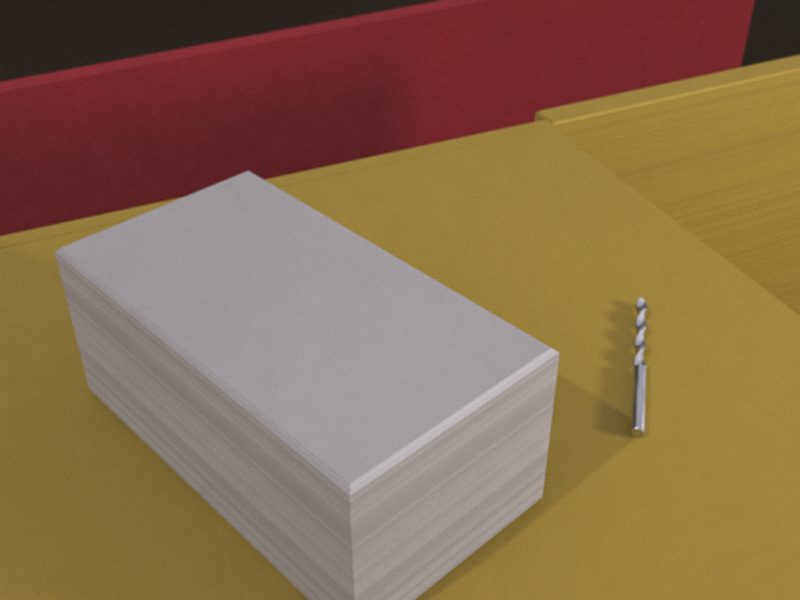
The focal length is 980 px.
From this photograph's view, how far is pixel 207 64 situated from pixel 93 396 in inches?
23.68

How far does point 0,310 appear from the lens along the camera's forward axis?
305mm

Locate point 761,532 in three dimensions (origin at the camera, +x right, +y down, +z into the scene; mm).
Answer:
(86, 55, 232)

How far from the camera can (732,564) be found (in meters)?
0.225

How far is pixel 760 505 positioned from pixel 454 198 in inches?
6.47

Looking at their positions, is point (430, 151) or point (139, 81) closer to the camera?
point (430, 151)

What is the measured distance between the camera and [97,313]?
24.1 cm

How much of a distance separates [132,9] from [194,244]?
2.426 metres

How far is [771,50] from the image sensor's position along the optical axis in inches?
115.99

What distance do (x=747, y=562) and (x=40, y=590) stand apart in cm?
16.1

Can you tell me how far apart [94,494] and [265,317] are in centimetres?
6.7

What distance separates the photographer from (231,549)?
22.9cm

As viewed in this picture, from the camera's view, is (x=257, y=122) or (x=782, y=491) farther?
(x=257, y=122)

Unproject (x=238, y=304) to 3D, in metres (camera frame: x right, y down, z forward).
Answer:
(-0.037, 0.001, 0.225)

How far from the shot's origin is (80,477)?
247mm

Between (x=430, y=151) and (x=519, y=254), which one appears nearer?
(x=519, y=254)

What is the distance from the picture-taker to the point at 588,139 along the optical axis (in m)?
0.424

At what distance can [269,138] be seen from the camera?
890 millimetres

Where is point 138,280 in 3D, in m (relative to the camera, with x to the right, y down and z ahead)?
(-0.062, -0.005, 0.233)

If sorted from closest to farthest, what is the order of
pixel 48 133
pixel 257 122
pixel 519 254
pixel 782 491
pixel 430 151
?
1. pixel 782 491
2. pixel 519 254
3. pixel 430 151
4. pixel 48 133
5. pixel 257 122

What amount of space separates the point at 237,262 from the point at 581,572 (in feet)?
0.359

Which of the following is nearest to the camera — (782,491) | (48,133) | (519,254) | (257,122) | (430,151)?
(782,491)

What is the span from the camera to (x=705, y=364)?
0.927 feet
